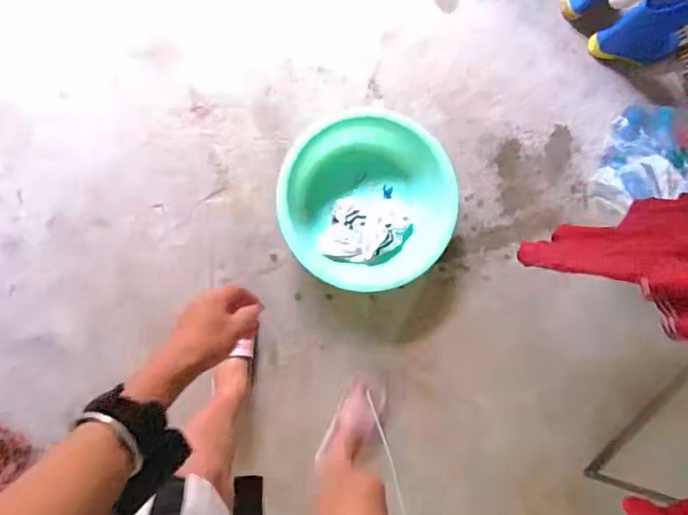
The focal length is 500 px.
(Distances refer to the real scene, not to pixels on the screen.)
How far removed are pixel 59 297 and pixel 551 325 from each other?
115.6cm

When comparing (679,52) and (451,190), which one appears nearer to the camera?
(451,190)

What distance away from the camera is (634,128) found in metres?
1.131

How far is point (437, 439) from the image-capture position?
47.77 inches

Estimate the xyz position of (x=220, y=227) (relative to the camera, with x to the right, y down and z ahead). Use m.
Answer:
(-0.273, -0.069, 1.131)

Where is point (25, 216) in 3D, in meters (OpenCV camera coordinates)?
(-0.672, -0.090, 1.093)

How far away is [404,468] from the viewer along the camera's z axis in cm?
117.5

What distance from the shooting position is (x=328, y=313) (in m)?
1.158

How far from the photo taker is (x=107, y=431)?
35.7cm

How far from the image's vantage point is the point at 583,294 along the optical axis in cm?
123.0

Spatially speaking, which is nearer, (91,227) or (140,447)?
(140,447)

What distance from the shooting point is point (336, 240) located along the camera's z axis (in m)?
1.118

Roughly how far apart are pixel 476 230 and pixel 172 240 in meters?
0.694

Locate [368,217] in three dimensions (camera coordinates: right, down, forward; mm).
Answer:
(57, -92, 1108)

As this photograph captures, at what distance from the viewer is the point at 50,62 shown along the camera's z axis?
1.068 m

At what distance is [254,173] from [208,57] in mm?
279

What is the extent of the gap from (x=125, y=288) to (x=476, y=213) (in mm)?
825

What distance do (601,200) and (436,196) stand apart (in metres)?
0.458

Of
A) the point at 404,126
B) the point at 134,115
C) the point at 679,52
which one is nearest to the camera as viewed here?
the point at 404,126

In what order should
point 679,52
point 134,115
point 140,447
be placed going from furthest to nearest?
point 679,52 > point 134,115 > point 140,447

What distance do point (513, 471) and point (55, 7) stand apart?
1500mm

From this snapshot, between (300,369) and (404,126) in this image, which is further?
(300,369)

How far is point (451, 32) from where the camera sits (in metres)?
1.160
